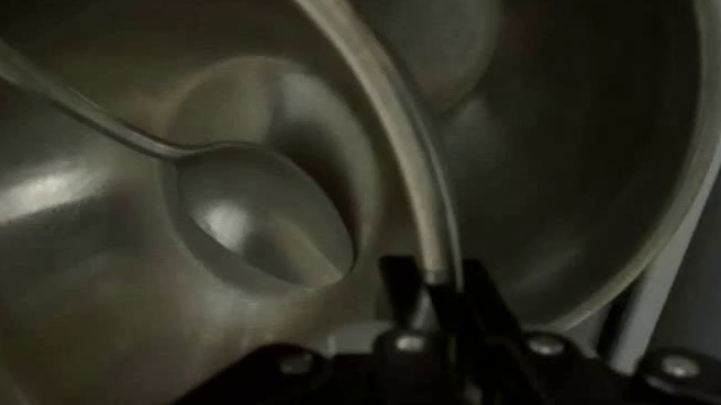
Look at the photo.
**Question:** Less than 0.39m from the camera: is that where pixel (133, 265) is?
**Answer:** yes

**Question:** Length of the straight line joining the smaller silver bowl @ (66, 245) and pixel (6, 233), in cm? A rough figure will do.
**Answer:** Looks like 2cm.

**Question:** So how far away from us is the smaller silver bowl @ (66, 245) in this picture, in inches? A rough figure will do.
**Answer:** 10in from the camera.

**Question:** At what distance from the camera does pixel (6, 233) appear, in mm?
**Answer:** Roughly 244mm.

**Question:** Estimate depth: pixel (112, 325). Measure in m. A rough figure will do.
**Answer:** It's roughly 0.25m from the lens.

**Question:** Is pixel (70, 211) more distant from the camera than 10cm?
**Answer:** yes

